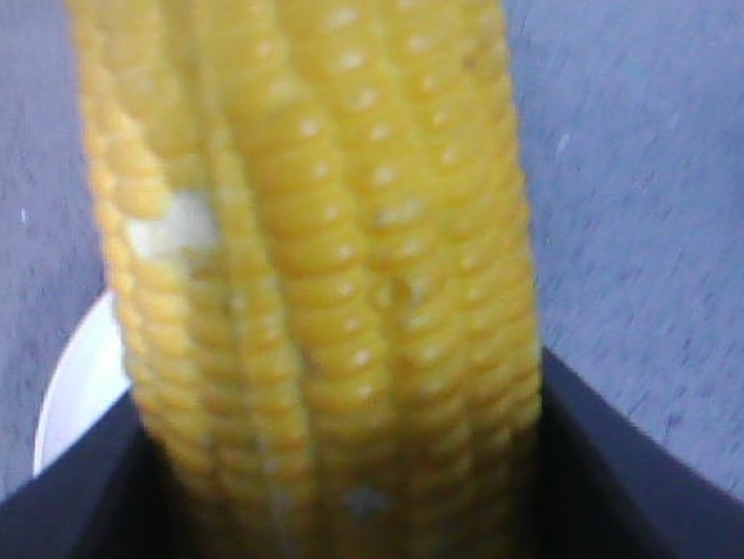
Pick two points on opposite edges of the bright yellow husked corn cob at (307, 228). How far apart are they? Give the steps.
True size ≈ 4.7 cm
Endpoints: (105, 259), (522, 197)
Size in the image = √((522 - 105)² + (259 - 197)²) = 422 px
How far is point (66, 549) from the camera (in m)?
0.072
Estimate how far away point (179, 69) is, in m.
0.079
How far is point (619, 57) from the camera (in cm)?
39.9
